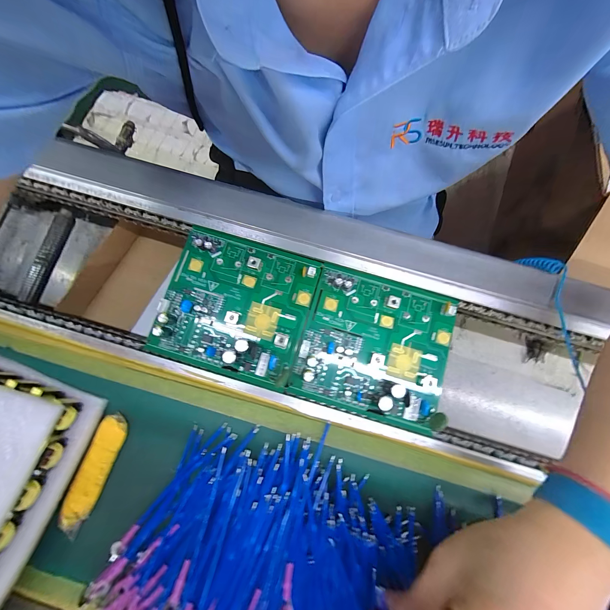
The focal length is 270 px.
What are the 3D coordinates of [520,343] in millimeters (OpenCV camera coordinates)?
(283, 51, 352)

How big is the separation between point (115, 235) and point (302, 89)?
302 mm

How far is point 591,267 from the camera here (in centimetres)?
30.1

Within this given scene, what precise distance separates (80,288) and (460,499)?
452 millimetres

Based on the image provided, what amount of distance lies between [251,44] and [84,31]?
87 mm

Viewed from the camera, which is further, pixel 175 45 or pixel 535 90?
pixel 175 45

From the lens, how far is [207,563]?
0.185 metres

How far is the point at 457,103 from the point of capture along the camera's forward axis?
0.176 m

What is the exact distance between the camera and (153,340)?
243 millimetres

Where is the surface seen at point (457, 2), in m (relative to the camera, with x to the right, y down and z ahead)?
(0.066, -0.131, 0.116)

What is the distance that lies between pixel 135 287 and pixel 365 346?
32.0 cm

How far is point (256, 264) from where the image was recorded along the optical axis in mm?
246

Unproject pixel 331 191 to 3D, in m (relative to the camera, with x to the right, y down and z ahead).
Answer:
(0.024, -0.100, 0.238)

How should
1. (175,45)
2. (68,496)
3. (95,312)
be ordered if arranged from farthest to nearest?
1. (95,312)
2. (68,496)
3. (175,45)

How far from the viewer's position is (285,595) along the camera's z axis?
18.1cm

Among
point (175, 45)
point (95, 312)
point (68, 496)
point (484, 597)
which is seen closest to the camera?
point (484, 597)

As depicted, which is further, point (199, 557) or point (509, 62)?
point (199, 557)

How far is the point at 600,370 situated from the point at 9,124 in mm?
392

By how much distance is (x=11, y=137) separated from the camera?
0.140 metres

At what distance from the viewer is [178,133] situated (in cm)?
82.4

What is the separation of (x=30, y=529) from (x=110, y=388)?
0.099 meters

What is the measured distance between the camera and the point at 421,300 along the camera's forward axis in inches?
9.91

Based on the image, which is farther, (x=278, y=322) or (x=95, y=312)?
(x=95, y=312)
